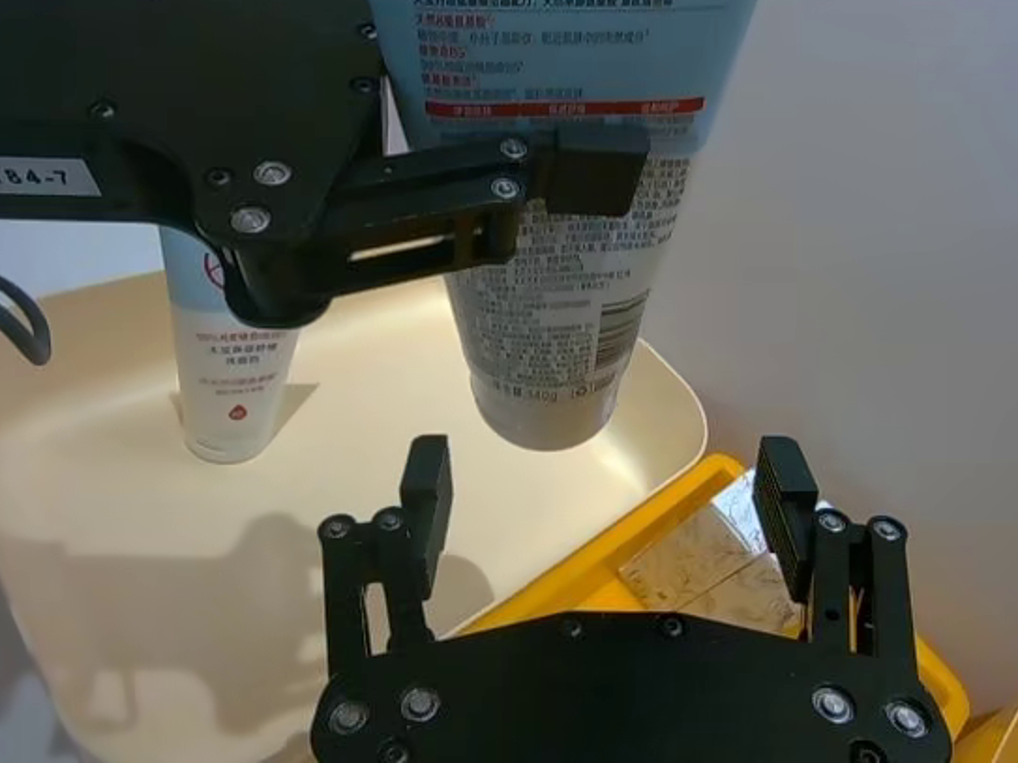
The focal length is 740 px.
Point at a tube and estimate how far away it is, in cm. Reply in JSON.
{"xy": [233, 364], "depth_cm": 36.0}
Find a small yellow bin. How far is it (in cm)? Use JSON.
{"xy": [583, 583], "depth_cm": 37.1}
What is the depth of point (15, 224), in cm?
48.9
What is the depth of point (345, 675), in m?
0.111
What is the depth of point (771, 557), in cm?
35.2
